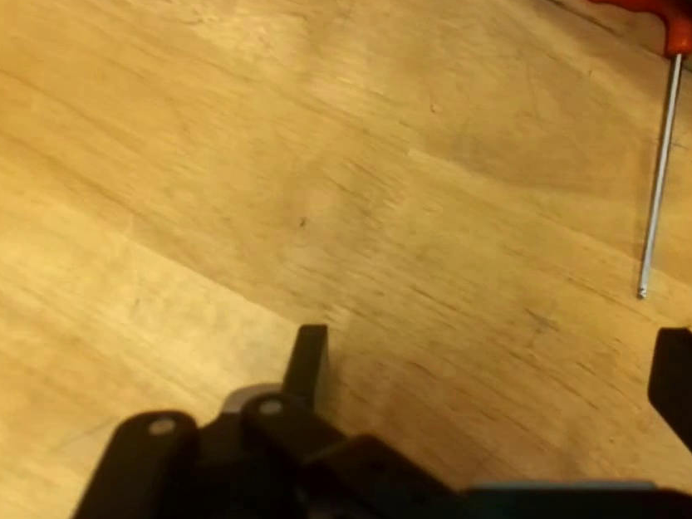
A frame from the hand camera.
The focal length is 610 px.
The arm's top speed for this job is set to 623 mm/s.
Prompt: What's the straight distance from the point at 521,310 over to the orange-handled hex key at pixel 660,171? Roughly is fine. Say it as you would aloud.
Response: three inches

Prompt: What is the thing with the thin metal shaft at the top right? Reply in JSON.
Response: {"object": "hex key"}

Prompt: Tell me the distance between the camera and the point at 213,413. Roughly is fine. Say it as you would aloud.
Response: eight inches

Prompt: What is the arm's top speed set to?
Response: The arm's top speed is set to 623 mm/s.

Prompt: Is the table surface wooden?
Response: Yes, the table surface is wooden.

Prompt: I'd like the distance from the camera to the orange-handled hex key at pixel 660,171. Roughly is fine. Say it as you would aloud.
Response: nine inches

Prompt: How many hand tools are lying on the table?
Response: Just one

